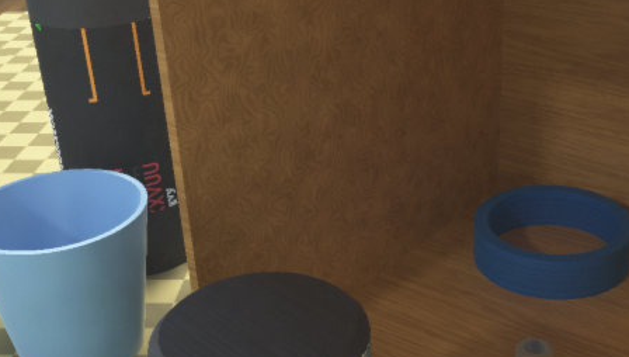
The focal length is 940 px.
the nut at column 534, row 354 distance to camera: 44.5 centimetres
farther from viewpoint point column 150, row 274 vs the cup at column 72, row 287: Point column 150, row 274
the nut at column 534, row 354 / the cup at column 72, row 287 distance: 21.9 centimetres
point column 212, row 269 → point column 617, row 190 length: 27.1 centimetres
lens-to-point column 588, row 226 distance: 56.0 centimetres
